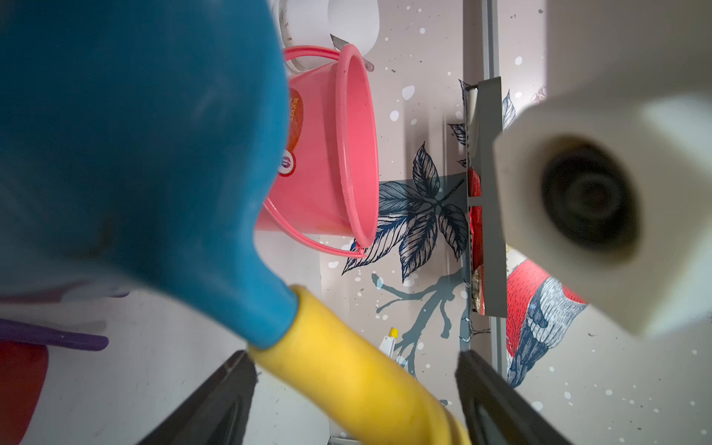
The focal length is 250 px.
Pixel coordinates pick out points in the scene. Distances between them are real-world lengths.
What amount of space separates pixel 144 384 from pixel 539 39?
0.846m

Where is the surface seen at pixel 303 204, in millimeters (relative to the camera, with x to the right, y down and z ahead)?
(-54, -15, 253)

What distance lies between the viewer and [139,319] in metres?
0.209

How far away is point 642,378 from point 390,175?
0.696 metres

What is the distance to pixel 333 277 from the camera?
0.683 metres

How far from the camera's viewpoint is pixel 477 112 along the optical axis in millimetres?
438

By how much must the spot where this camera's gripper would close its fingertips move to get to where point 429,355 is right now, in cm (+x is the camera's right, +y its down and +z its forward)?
(19.0, 28.3, 56.2)

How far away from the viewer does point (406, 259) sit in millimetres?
654

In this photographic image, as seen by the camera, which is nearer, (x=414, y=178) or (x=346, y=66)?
(x=346, y=66)

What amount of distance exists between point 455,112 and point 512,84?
0.132m

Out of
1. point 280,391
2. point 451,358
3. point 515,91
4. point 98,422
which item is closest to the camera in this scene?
point 98,422

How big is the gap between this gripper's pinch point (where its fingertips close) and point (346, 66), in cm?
21.3

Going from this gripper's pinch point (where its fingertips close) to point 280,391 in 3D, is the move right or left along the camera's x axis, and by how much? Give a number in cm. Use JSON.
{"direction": "left", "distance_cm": 13.1}

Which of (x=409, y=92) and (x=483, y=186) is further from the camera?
(x=409, y=92)

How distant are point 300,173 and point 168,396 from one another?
22.9cm

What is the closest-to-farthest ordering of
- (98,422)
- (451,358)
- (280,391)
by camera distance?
1. (98,422)
2. (280,391)
3. (451,358)

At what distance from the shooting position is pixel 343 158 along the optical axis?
208 mm

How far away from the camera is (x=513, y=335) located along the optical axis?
0.602 metres

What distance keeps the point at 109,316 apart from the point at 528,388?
78.6 centimetres

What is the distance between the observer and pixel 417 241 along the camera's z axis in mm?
645

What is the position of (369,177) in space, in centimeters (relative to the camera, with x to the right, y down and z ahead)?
(1.9, -6.3, 40.1)

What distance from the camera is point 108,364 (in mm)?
187

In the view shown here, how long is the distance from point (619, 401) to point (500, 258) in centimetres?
47.7

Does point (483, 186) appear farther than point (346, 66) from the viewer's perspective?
Yes

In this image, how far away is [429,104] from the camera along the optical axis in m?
0.616

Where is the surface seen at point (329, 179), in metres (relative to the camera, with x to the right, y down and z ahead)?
(-0.026, -0.035, 0.231)

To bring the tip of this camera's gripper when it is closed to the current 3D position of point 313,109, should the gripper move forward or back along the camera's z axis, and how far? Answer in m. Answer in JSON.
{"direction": "forward", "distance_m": 0.127}
